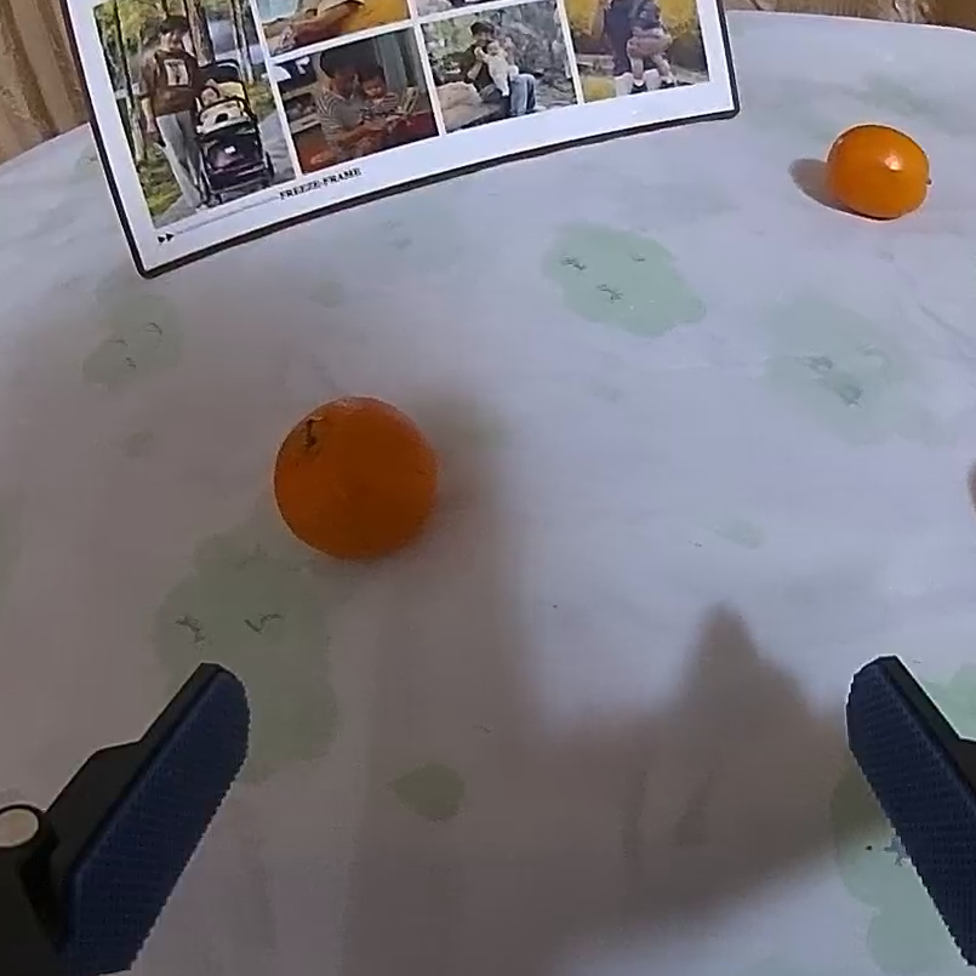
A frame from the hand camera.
Which side of the image would the cloth at [549, 888] move toward on its way to the orange at [354, 478], the left or the right?
(A) right
(B) left
B
Quick check: is the orange at [354, 478] less than 8 centimeters wide?
(A) Yes
(B) No
A
Vertical direction only, in the image: which way is the orange at [354, 478] from the cloth at [549, 888], up or down?
(A) down
(B) up
B
